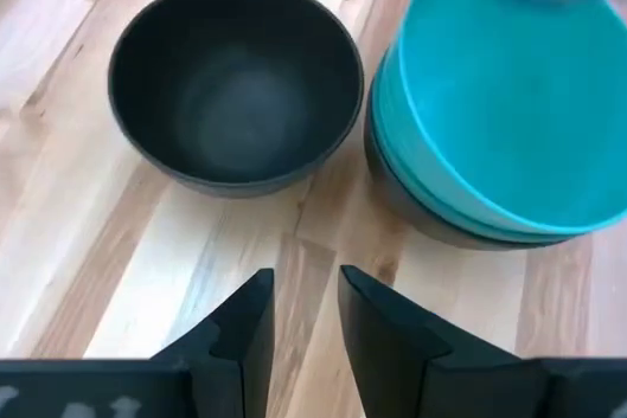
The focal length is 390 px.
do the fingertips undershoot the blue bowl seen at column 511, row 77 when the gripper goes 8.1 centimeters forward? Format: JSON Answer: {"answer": true}
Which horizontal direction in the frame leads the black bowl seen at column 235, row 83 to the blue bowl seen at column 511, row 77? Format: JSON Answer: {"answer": "right"}
